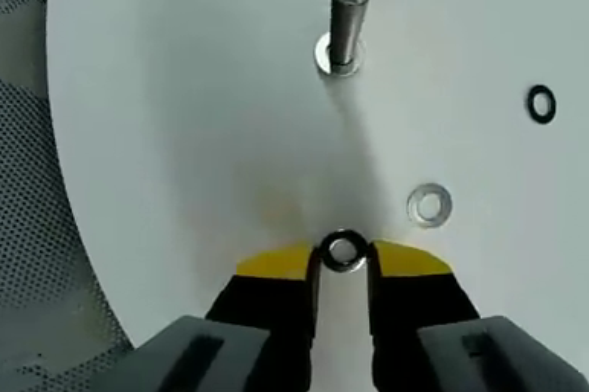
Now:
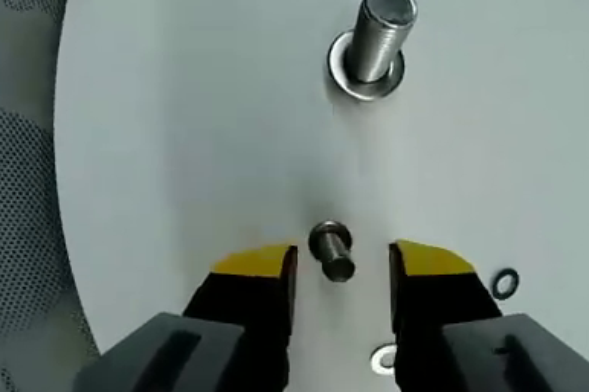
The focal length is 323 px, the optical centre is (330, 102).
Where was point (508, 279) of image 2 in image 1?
[546, 100]
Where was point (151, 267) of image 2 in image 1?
[144, 133]
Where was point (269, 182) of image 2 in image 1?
[265, 5]
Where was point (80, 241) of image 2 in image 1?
[70, 133]
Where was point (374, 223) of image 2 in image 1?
[384, 32]
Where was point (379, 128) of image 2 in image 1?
out of view
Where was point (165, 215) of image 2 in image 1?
[157, 68]
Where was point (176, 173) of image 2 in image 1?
[168, 21]
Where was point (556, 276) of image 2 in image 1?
out of view
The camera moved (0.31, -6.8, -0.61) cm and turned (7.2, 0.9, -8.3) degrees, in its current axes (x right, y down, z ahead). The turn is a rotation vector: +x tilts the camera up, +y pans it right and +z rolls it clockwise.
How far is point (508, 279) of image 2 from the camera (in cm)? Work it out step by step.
In image 1: (546, 100)
Lens distortion: too large to triangulate
Depth ≈ 14.0 cm
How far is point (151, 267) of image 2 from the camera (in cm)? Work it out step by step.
In image 1: (144, 133)
Lens distortion: too large to triangulate
Depth ≈ 13.2 cm
